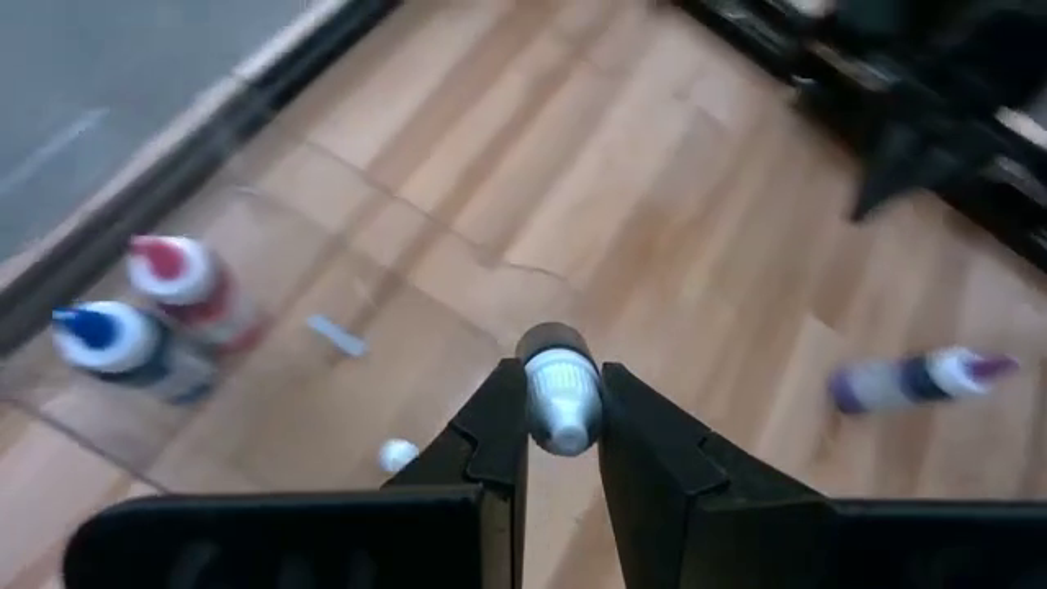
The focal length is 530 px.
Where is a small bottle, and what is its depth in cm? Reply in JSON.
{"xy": [115, 341], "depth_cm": 20.8}
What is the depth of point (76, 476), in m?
0.274
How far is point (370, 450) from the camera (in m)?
0.313
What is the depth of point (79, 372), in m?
0.288
